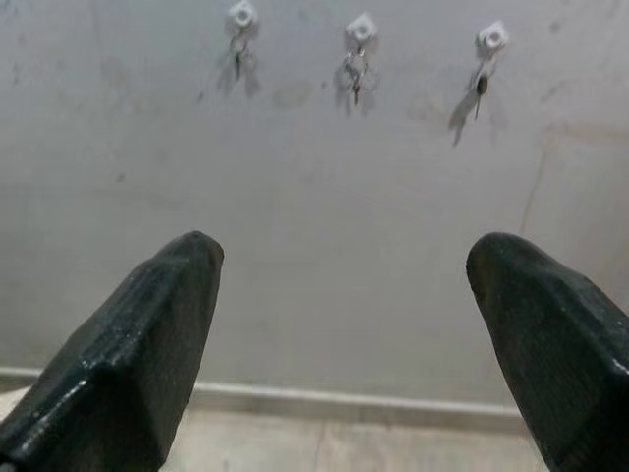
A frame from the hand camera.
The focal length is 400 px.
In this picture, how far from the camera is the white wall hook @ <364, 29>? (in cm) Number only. 71.3
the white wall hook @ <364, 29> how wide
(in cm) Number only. 4.6
